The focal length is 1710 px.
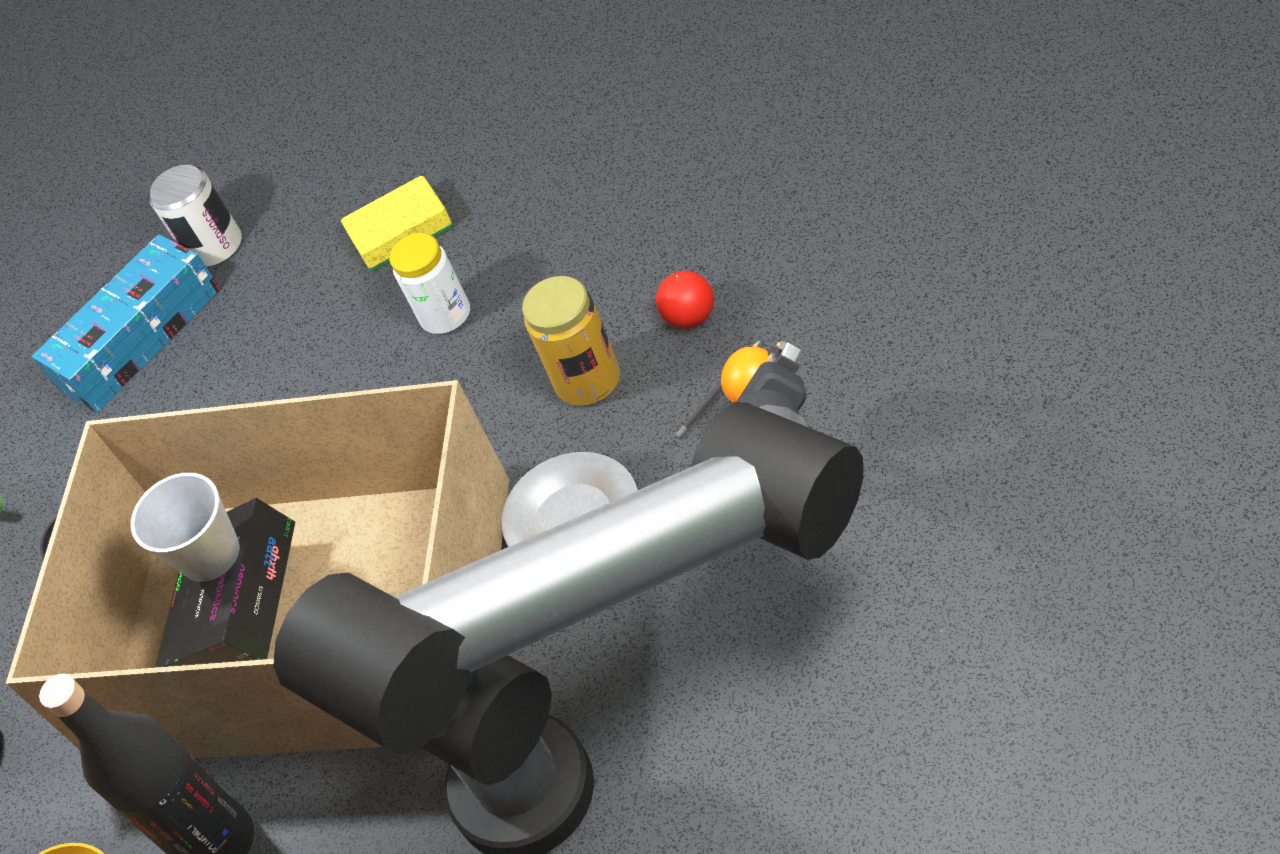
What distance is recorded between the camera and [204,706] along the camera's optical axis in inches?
62.23

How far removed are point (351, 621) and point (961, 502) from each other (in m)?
0.644

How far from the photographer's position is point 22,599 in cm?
184.8

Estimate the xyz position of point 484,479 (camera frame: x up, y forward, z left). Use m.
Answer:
(-0.052, 1.705, 0.155)

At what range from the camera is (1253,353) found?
1659mm

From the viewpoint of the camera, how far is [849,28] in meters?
2.078

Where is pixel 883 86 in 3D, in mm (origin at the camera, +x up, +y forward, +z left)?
(399, 2004, -286)

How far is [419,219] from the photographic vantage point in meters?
2.006

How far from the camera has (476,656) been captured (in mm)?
1303

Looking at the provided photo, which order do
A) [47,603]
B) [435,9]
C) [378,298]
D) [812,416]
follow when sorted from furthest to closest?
[435,9] > [378,298] > [812,416] > [47,603]

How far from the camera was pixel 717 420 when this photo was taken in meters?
1.434

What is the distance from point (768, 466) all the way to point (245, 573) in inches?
22.80

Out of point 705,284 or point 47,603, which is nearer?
point 47,603

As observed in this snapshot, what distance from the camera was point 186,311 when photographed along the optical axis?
2.037 metres

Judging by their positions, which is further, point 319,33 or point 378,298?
point 319,33

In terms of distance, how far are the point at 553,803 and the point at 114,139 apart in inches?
48.70

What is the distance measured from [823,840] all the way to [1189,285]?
2.257 feet

